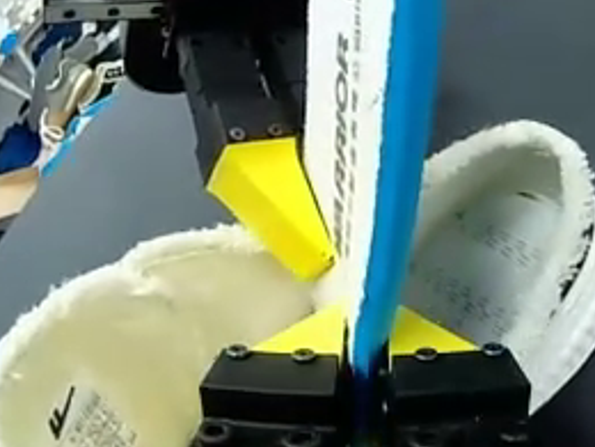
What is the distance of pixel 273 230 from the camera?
0.133m

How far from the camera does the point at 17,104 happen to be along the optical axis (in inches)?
149.04

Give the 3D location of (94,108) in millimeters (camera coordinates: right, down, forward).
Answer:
(-510, -260, 1106)

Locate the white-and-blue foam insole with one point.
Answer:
[369, 49]

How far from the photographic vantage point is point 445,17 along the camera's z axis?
0.859ft

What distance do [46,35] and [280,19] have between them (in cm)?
432.0

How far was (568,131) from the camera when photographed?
0.178m

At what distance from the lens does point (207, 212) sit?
31.0cm

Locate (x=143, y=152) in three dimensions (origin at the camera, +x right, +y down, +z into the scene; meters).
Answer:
(-0.141, -0.059, 0.422)

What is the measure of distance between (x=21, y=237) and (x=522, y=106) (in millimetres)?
575

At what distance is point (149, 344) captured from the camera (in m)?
0.127

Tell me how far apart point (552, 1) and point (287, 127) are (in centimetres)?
18.4

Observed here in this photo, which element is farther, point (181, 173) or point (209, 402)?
point (181, 173)

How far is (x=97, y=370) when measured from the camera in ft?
0.386

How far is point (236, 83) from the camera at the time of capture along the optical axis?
139 mm

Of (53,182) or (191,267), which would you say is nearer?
(191,267)

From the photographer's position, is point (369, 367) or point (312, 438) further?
point (369, 367)

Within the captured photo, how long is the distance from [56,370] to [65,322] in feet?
0.043
